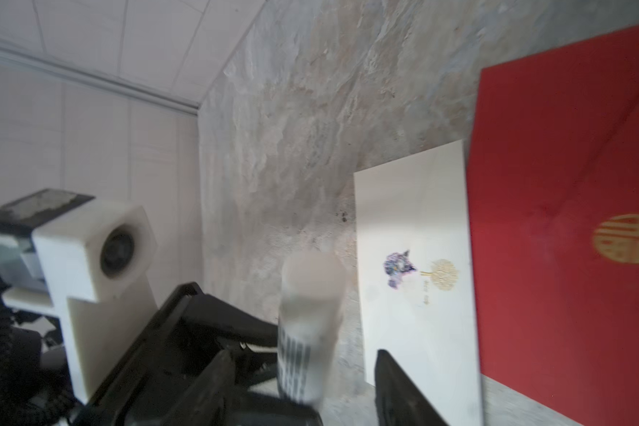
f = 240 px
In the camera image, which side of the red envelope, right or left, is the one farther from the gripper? right
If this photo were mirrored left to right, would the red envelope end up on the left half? yes
